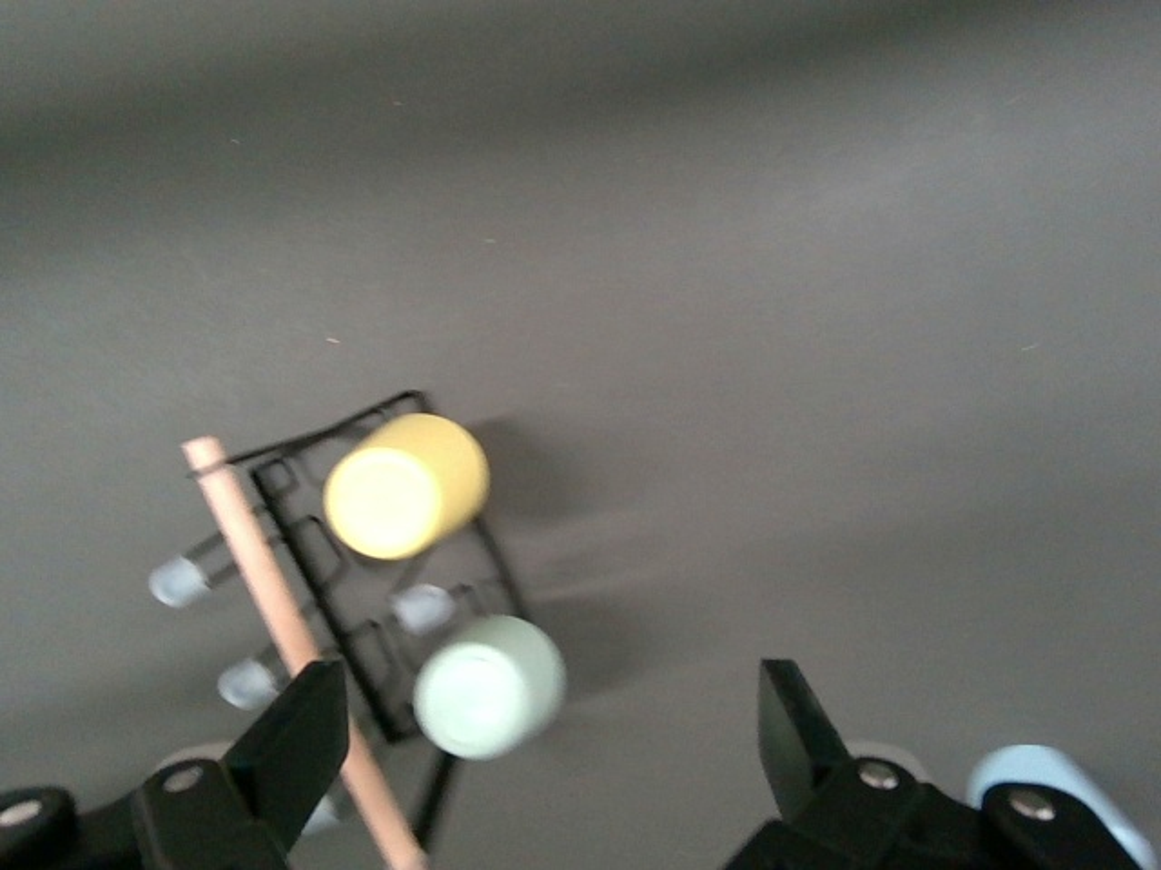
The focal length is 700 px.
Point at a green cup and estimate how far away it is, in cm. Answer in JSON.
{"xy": [485, 686], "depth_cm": 36.2}
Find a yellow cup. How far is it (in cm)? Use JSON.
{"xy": [401, 488], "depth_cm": 34.4}
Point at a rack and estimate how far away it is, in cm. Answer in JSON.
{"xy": [298, 515], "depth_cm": 50.1}
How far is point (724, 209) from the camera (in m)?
0.485
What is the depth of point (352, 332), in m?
0.489
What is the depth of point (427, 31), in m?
0.470
